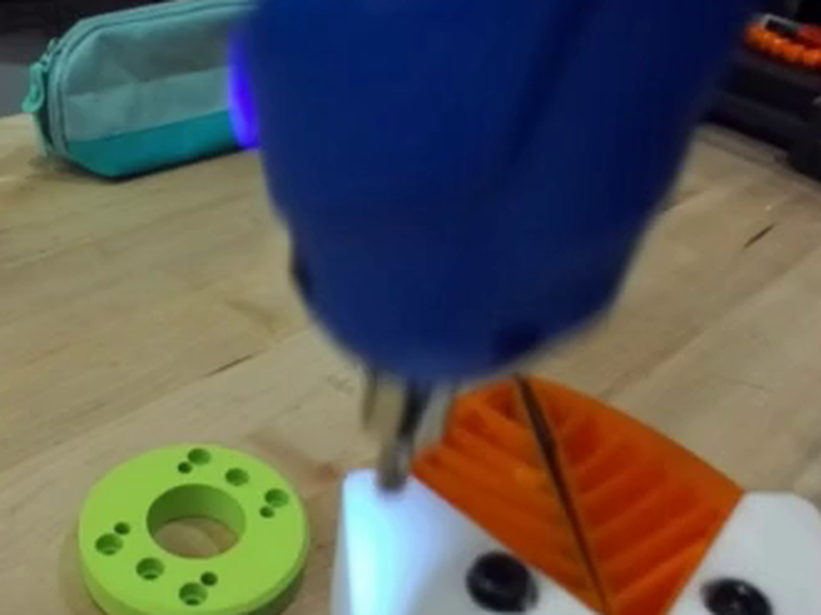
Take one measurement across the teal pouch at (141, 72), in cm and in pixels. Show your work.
Real size: about 10.1 cm
Edge pixels: (128, 7), (161, 168)
Size in the image = sqrt((161 - 128)^2 + (168 - 7)^2) = 164 px
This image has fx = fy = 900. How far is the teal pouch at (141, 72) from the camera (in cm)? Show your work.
Distance = focal length * real size / size in the image = 900 * 10.1 / 164 = 55.4 cm
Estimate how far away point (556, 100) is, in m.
0.07
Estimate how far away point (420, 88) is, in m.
0.07
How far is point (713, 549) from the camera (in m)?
0.10
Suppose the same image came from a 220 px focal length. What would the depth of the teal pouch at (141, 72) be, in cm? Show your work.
Distance = focal length * real size / size in the image = 220 * 10.1 / 164 = 13.5 cm
